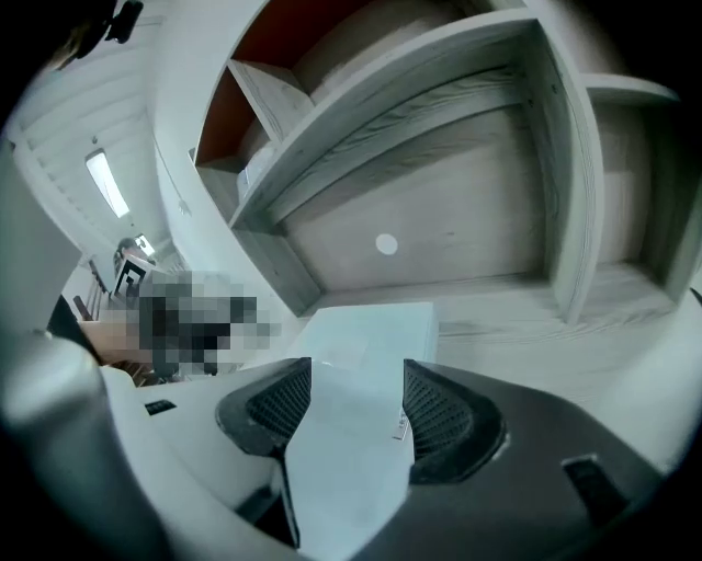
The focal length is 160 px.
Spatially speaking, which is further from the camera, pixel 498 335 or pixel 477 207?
pixel 477 207

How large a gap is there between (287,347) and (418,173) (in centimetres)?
49.1

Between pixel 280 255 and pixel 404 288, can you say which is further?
pixel 280 255

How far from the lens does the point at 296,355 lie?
27.5cm

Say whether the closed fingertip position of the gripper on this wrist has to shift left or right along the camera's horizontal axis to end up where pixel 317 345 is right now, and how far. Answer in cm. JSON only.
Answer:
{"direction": "left", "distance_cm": 5.2}

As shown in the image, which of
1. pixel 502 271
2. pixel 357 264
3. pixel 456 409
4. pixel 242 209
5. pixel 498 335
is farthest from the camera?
pixel 357 264

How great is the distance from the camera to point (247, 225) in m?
0.412

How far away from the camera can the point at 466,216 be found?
23.7 centimetres

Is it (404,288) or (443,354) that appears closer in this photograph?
(443,354)

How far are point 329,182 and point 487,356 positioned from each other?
0.399 meters

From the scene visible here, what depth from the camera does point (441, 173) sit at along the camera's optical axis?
8.56 inches

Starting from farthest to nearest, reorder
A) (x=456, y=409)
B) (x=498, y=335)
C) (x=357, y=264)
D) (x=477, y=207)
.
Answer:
1. (x=357, y=264)
2. (x=477, y=207)
3. (x=498, y=335)
4. (x=456, y=409)

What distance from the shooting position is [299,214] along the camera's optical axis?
412mm

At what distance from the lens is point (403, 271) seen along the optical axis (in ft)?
1.221

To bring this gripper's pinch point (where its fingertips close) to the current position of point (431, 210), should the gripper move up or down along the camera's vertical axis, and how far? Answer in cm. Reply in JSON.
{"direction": "up", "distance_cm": 17.5}

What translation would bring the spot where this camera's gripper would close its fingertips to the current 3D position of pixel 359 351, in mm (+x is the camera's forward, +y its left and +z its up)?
(118, -18, -47)

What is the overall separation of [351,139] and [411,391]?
334 millimetres

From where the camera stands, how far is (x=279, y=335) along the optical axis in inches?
19.65

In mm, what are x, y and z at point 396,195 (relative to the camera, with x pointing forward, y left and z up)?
(277, -82, 154)

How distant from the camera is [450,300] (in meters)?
0.288

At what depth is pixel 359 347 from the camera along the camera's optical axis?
0.754 feet

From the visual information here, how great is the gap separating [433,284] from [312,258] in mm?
349

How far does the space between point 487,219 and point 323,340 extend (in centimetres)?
34.9

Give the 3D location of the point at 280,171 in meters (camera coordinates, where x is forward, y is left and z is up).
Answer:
(0.234, 0.118, 0.181)

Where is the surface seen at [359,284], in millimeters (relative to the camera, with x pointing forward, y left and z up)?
(470, -22, -11)

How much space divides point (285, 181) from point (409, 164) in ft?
0.802

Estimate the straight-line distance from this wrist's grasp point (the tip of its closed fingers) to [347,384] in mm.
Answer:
111
